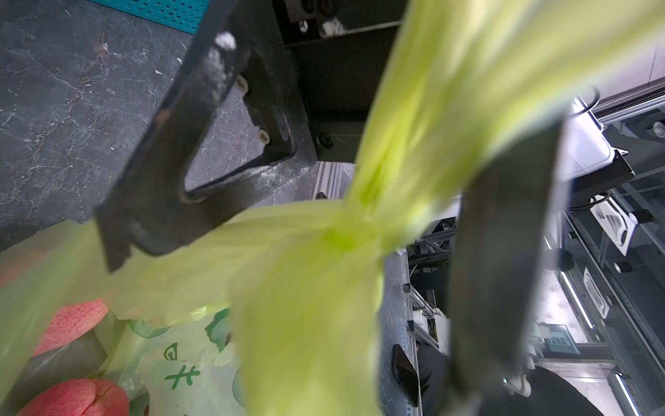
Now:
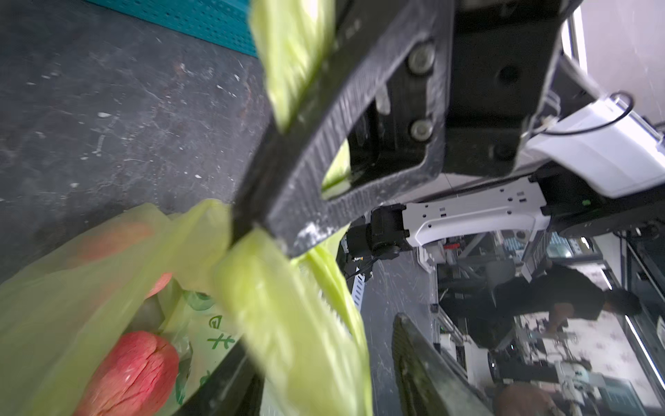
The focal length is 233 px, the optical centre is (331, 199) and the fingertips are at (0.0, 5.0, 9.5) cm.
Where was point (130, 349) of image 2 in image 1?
[57, 408]
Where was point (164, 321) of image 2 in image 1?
[107, 359]
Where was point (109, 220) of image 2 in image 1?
[13, 246]
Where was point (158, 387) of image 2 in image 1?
out of view
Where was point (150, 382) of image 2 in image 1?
out of view
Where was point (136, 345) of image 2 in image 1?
[66, 401]
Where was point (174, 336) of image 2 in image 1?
[122, 374]
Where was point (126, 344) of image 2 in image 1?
[51, 402]
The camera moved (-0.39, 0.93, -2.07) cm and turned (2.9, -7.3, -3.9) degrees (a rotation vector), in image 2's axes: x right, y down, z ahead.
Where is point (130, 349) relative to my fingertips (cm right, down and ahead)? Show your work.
In image 1: (57, 408)
Lens distortion: small
Without the rotation = (57, 408) rotated by (-2.9, 7.3, 3.9) degrees = (98, 384)
Parallax in y = 384 - 349 = 35 px
Pixels from centre = 384 - 199 = 185 px
Depth = (focal length * move down - pixels from centre * move ahead) / parallax = (233 * 0.93 - 185 * (-2.07)) / 35 = (216.69 - (-382.95)) / 35 = 599.64 / 35 = 17.1 cm
Right of the camera ~ -14.8 cm
Down from the camera ~ 10.4 cm
Offset = (right, down, depth) - fingertips = (-14.8, 10.4, 17.1) - (0.0, 5.0, 9.5) = (-14.8, 5.4, 7.6) cm
Would the fingertips close on that exact spot? no
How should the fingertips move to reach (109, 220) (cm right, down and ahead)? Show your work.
In image 1: (13, 246)
Lens distortion: small
Without the rotation = (13, 246) rotated by (-2.9, 7.3, 3.9) degrees = (81, 233)
Parallax in x = 81 - 109 = -28 px
Pixels from centre = 81 - 331 = -250 px
Depth = (focal length * move right - pixels from centre * move ahead) / parallax = (233 * (-0.39) - (-250) * (-2.07)) / (-28) = (-90.87 - 517.5) / (-28) = -608.37 / (-28) = 21.7 cm
Right of the camera = (x - centre x) * depth / focal length = (109 - 331) * 21.7 / 233 = -20.7 cm
Down from the camera = (y - centre y) * depth / focal length = (220 - 199) * 21.7 / 233 = 2.0 cm
Offset = (right, down, depth) - fingertips = (-20.7, 2.0, 21.7) - (0.0, 5.0, 9.5) = (-20.7, -3.0, 12.2) cm
Would the fingertips close on that exact spot? no
